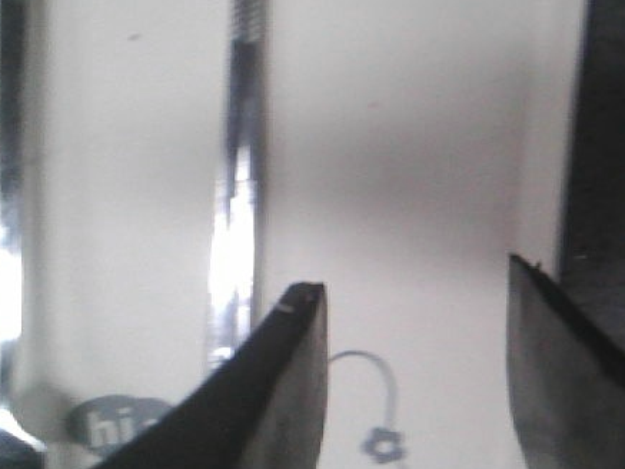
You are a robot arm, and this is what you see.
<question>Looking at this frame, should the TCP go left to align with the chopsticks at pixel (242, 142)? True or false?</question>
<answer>True.</answer>
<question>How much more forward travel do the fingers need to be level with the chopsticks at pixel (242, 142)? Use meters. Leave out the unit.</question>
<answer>0.075</answer>
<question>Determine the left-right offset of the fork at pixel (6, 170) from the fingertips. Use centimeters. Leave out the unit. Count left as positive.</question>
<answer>10.7</answer>
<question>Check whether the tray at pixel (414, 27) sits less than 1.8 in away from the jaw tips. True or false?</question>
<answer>False.</answer>
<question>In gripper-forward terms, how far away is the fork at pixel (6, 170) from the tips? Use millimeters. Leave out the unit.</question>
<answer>69</answer>
